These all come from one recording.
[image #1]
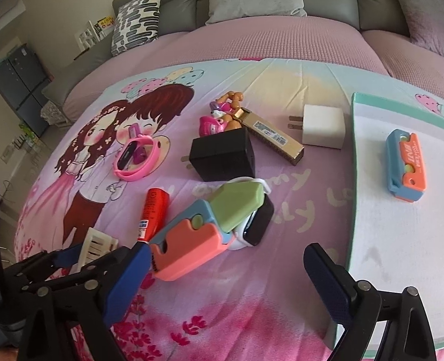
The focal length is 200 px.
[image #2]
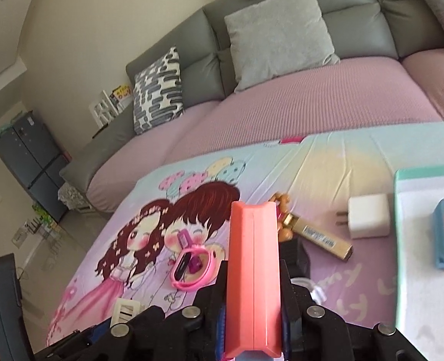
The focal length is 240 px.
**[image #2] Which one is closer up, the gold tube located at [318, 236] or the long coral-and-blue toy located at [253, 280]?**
The long coral-and-blue toy

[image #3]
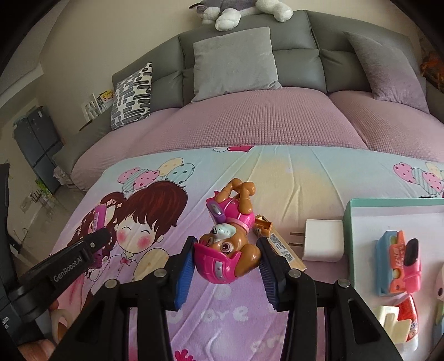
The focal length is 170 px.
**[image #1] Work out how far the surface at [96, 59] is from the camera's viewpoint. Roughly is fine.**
0.99 meters

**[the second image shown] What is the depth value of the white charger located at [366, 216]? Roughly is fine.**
0.19 meters

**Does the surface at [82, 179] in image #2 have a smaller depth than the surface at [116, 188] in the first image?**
No

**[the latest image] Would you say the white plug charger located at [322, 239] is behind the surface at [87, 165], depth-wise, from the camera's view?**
No

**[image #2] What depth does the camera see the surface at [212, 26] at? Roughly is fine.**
1.05 meters

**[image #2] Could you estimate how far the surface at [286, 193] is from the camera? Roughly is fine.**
0.31 meters

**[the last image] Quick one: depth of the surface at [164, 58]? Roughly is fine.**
0.78 meters

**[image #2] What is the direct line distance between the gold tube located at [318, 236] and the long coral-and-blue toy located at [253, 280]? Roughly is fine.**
0.15 meters

